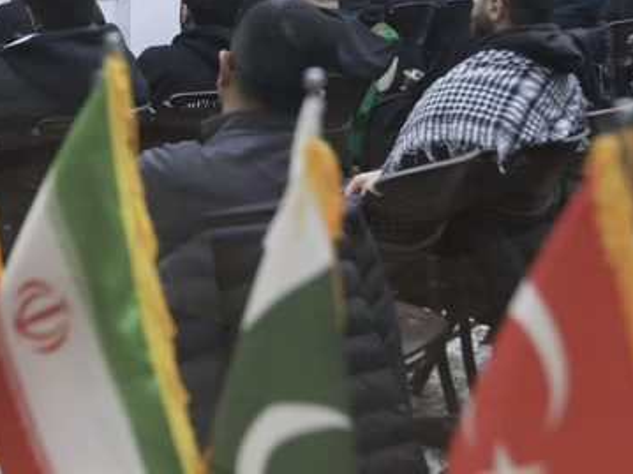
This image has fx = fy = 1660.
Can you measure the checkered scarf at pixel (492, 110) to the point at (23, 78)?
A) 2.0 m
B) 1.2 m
B
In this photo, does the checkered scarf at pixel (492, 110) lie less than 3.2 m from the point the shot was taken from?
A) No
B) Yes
A
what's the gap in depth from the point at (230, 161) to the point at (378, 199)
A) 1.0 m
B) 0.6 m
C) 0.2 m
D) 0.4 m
B
